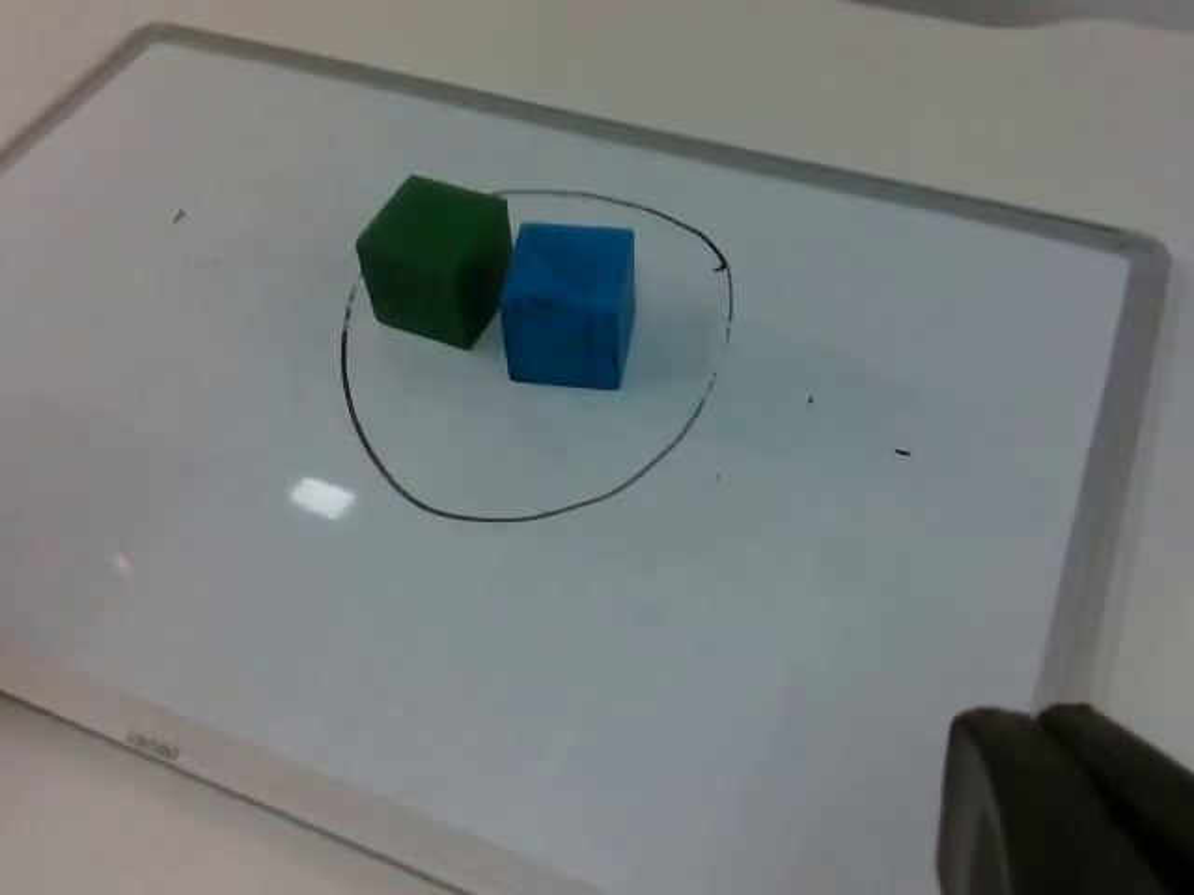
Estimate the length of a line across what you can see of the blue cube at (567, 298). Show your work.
True size ~ 6.5 cm
Edge pixels: (562, 384), (573, 226)
Size in pixels = sqrt((573 - 562)**2 + (384 - 226)**2) = 158 px
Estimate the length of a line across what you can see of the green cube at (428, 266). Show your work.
True size ~ 6.5 cm
Edge pixels: (412, 331), (450, 185)
Size in pixels = sqrt((450 - 412)**2 + (331 - 185)**2) = 151 px
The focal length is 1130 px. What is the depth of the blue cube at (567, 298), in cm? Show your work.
Distance = focal length * true size / size in pixels = 1130 * 6.5 / 158 = 46.5 cm
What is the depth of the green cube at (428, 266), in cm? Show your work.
Distance = focal length * true size / size in pixels = 1130 * 6.5 / 151 = 48.6 cm
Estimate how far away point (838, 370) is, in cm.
48.5
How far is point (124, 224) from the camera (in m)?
0.57
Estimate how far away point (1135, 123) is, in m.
0.59
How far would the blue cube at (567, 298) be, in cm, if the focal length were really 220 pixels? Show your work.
Distance = focal length * true size / size in pixels = 220 * 6.5 / 158 = 9.1 cm
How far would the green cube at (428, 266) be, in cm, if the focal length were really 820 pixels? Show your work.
Distance = focal length * true size / size in pixels = 820 * 6.5 / 151 = 35.3 cm
